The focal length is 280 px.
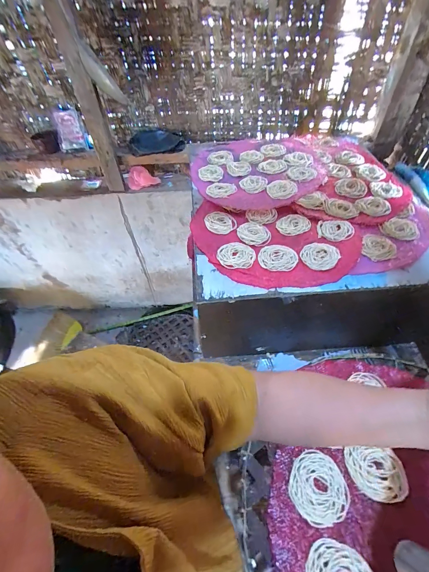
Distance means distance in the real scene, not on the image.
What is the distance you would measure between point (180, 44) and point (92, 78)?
11.54 inches

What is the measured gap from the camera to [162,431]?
0.719ft

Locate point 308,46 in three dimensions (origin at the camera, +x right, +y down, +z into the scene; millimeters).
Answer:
(300, -763, 882)

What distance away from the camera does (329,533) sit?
0.316m

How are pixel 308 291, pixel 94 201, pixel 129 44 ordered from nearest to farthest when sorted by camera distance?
pixel 308 291, pixel 129 44, pixel 94 201

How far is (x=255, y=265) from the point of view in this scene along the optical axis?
0.538 meters

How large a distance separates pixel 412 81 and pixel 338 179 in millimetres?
498

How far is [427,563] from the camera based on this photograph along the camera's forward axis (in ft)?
0.856

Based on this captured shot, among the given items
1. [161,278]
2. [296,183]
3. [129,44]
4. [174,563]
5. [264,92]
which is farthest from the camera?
[161,278]

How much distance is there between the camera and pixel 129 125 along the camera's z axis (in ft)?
3.389

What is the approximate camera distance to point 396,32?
2.738 ft

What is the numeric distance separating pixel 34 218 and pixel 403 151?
4.792 ft

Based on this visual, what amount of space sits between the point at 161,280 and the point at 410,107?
123.4 centimetres

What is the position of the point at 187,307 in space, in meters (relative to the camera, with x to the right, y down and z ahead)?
(-0.164, 0.131, 1.657)

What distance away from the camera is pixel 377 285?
49.9cm

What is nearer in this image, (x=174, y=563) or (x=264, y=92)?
(x=174, y=563)

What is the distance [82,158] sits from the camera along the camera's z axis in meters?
1.003

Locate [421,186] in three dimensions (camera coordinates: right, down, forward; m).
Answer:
(0.697, -0.334, 0.935)

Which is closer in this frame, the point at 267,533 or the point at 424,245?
the point at 267,533

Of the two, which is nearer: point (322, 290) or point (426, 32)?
point (322, 290)

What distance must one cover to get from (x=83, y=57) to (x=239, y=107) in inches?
20.48

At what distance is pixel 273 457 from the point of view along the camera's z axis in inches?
14.37

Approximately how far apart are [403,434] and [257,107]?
1.092 metres
